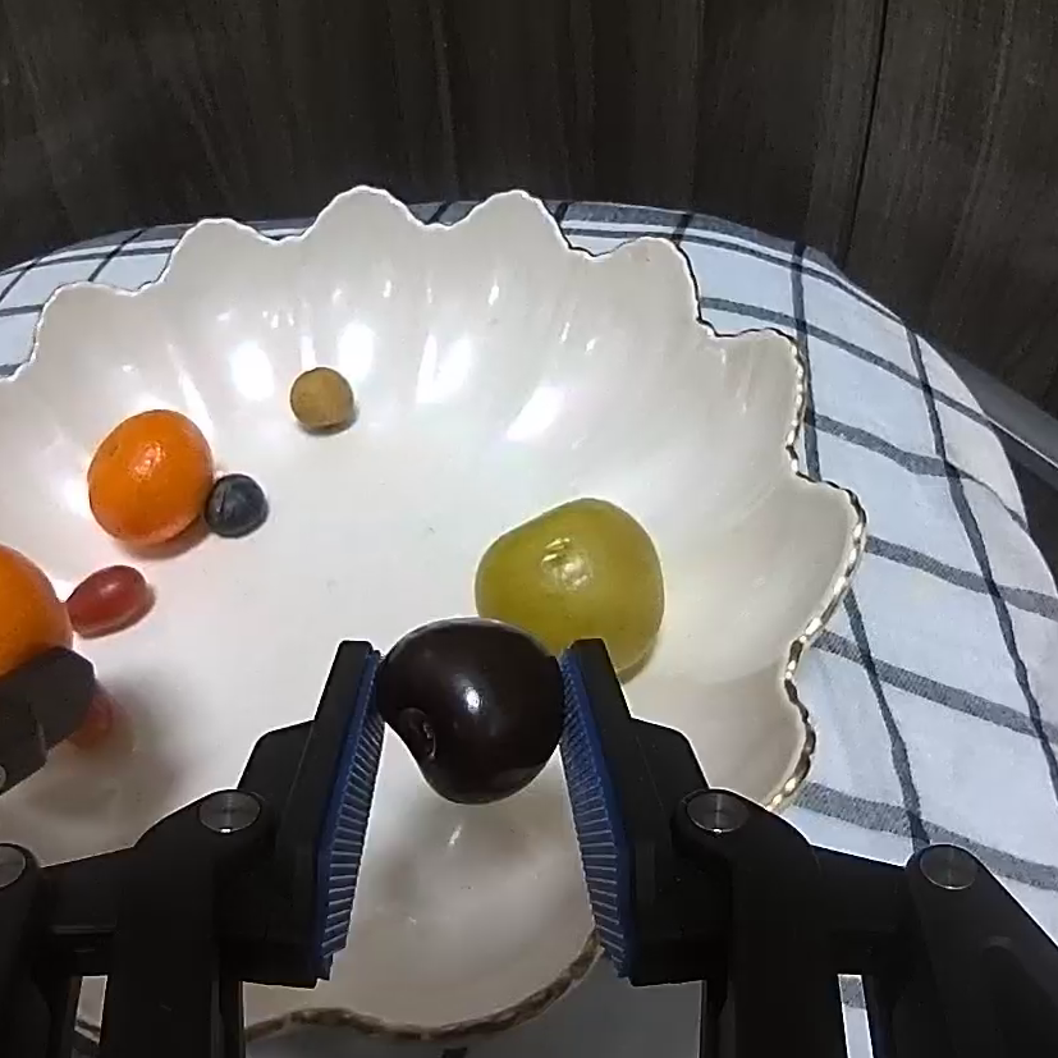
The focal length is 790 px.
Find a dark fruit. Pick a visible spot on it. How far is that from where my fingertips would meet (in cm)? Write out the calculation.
Where the fingertips would meet: at (476, 665), depth ≈ 12.9 cm
Dark fruit: at (468, 691), depth ≈ 10.5 cm
Forward = object depth − fingertip depth = 10.5 − 12.9 = -2.4 cm
Right of the fingertips ≈ -0.1 cm
Down from the fingertips ≈ -0.3 cm
Distance = √(forward² + right² + down²) = √((-2.4)² + (-0.1)² + (-0.3)²) = 2.4 cm
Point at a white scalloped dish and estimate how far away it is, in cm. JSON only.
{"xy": [525, 374], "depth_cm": 27.5}
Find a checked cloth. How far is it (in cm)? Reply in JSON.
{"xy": [938, 674], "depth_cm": 19.4}
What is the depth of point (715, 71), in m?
0.408
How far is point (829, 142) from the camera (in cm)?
37.2
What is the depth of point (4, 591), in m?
0.140
